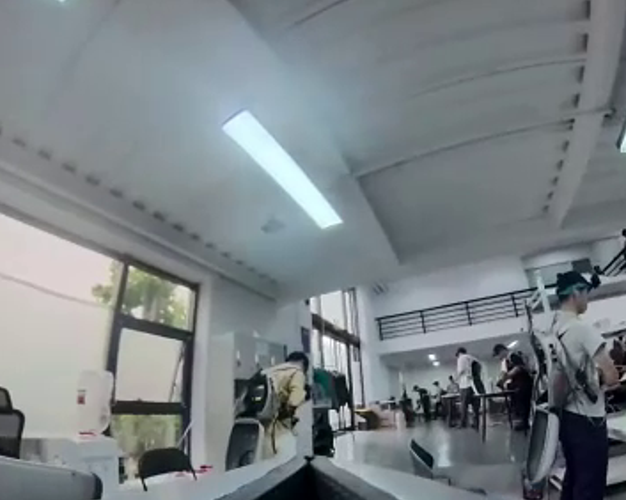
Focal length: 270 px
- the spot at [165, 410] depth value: 2.15 meters
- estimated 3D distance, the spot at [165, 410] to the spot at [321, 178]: 2.64 meters
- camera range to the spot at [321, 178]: 2.20 meters
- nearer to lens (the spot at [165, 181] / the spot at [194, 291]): the spot at [165, 181]
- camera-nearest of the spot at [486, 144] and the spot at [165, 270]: the spot at [486, 144]
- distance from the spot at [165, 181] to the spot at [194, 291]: 1.40 meters
